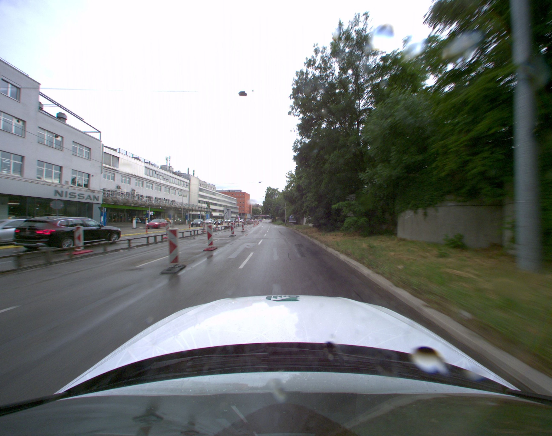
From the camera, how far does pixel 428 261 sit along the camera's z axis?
5.33 m

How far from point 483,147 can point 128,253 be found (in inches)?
543

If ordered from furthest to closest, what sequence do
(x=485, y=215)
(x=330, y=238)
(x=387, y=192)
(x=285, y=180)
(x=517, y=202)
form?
(x=285, y=180) > (x=330, y=238) > (x=387, y=192) > (x=485, y=215) > (x=517, y=202)

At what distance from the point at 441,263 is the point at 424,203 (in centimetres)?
421

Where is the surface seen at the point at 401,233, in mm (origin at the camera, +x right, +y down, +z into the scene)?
(5763, 757, 9784)

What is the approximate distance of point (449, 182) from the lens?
7.64m

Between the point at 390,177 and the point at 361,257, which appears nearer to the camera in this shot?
the point at 361,257

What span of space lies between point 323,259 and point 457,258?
383cm

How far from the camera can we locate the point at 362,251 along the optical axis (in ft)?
24.6

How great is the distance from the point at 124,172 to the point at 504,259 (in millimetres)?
64984

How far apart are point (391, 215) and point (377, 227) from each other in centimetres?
106

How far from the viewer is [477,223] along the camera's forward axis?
23.4 feet

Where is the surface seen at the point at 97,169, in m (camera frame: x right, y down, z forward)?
(-28.58, -7.36, 32.41)

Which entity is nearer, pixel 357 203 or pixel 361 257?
pixel 361 257

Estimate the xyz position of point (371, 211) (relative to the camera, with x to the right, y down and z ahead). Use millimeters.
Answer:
(5343, -281, 12025)

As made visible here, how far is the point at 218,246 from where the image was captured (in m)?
11.6

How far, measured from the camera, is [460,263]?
15.7 feet

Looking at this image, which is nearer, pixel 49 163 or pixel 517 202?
pixel 517 202

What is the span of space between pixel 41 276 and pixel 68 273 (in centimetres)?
55

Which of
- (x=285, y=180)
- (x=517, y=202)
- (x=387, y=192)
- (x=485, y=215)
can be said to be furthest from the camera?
(x=285, y=180)

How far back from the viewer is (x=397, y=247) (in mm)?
7544

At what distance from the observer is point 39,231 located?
921cm

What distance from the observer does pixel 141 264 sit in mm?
7162
